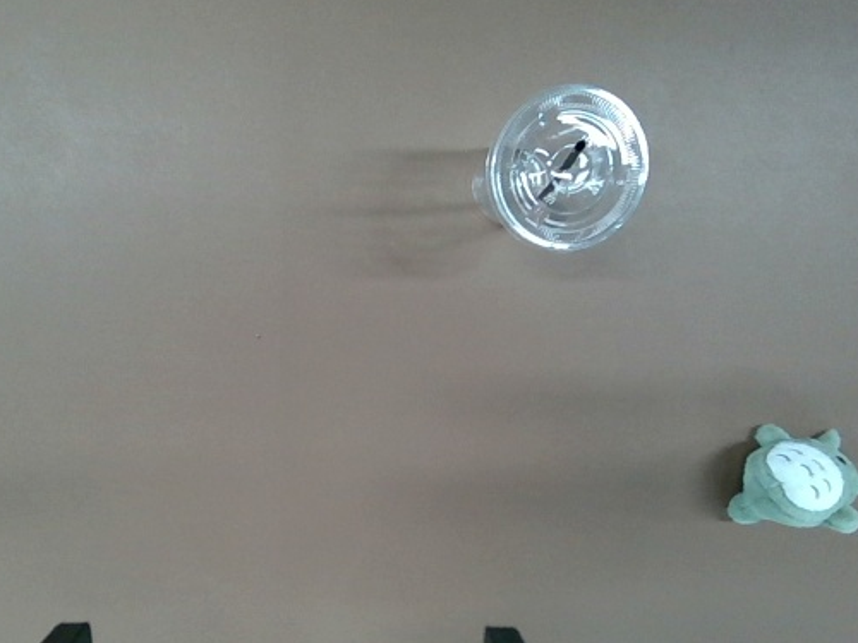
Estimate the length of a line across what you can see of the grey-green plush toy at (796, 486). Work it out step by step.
Real size: about 7.4 cm
Endpoints: (793, 525), (801, 439)
Apparent size = sqrt((801 - 793)^2 + (525 - 439)^2) = 86 px
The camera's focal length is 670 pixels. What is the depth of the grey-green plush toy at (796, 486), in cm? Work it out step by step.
Distance from the camera = focal length * real size / apparent size = 670 * 7.4 / 86 = 57.7 cm
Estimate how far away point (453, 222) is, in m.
0.554
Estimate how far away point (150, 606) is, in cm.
63.7
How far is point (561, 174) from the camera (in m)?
0.414
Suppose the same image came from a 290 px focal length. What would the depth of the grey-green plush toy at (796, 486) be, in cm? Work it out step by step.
Distance from the camera = focal length * real size / apparent size = 290 * 7.4 / 86 = 25.0 cm
